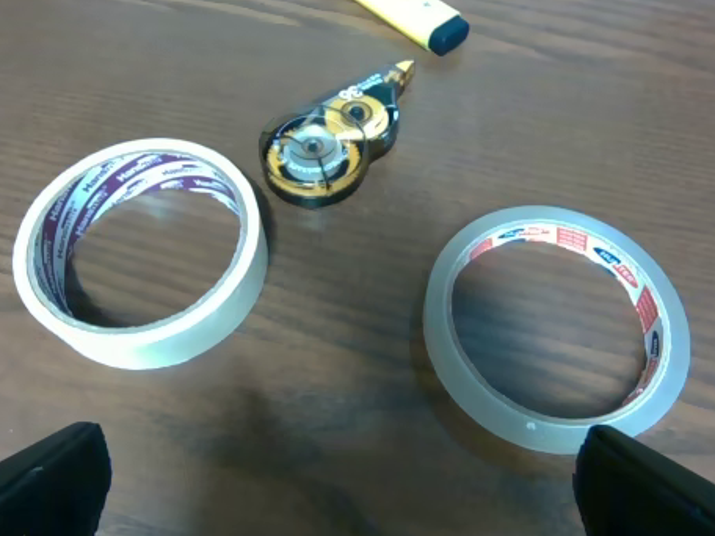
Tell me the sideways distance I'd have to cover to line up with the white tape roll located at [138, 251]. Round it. Left by 8 centimetres.
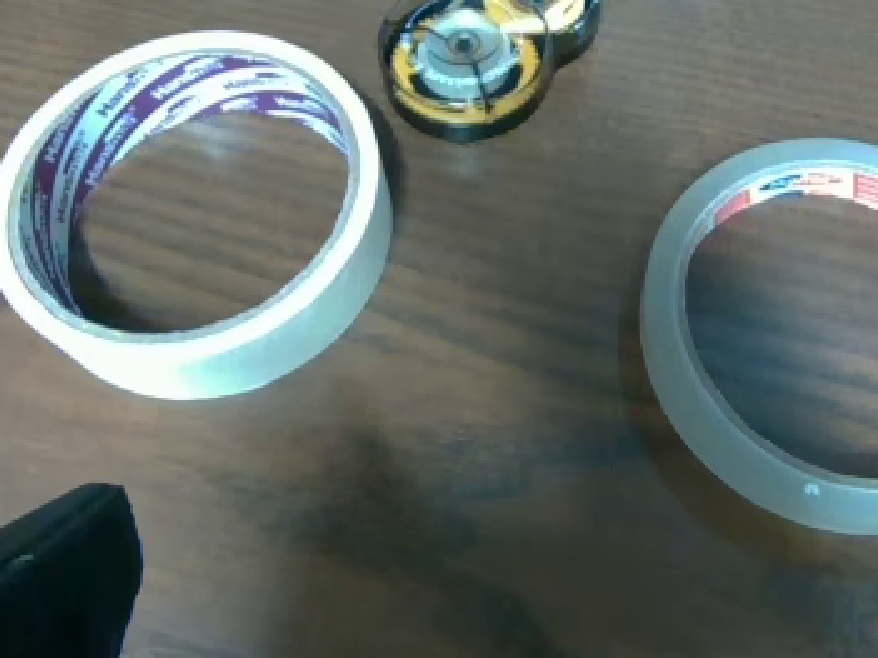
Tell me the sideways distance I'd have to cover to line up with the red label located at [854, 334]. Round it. Right by 8 centimetres.
